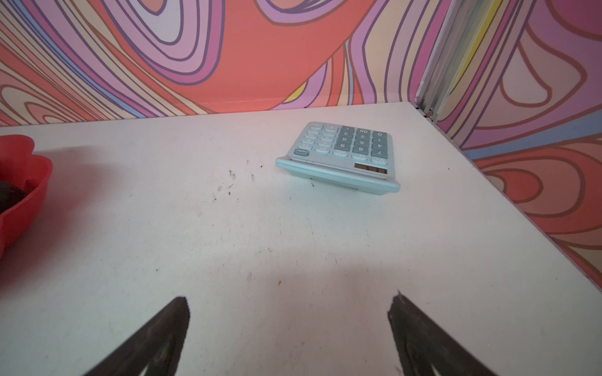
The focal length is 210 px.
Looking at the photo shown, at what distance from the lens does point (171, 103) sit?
15.67 inches

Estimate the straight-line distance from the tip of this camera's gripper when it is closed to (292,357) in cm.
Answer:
7.5

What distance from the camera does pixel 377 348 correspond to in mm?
146

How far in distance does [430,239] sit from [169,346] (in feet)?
0.715

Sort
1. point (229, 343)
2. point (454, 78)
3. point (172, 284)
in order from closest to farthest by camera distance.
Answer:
point (229, 343), point (172, 284), point (454, 78)

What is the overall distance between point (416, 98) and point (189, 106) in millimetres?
444

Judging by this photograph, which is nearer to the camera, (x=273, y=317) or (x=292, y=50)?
(x=273, y=317)

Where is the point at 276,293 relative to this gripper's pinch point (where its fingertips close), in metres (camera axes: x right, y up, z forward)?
(-0.013, -0.029, 0.076)

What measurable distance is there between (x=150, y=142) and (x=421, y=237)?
1.229 ft

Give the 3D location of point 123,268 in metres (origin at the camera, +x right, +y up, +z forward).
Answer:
(-0.148, -0.066, 0.185)

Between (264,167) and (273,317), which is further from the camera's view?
(264,167)

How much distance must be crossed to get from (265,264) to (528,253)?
241mm

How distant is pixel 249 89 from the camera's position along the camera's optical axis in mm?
395

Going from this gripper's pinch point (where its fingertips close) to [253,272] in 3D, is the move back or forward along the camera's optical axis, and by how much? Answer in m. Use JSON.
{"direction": "forward", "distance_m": 0.087}

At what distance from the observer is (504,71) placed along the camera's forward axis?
0.264m

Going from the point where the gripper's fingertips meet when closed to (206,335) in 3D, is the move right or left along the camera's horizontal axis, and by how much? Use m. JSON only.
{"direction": "left", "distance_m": 0.062}

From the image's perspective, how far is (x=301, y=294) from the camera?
17.1cm

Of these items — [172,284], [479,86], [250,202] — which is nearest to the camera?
[172,284]

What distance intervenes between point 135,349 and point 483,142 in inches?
15.90

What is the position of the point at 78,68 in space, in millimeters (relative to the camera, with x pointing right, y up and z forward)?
(-357, 187, 352)

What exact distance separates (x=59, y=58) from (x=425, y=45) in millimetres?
616

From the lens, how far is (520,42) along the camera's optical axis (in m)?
0.244

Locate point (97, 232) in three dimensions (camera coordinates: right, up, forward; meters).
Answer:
(-0.194, -0.042, 0.210)

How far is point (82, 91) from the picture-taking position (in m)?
0.376

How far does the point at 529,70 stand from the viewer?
0.236 m

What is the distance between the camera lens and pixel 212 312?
0.162 m
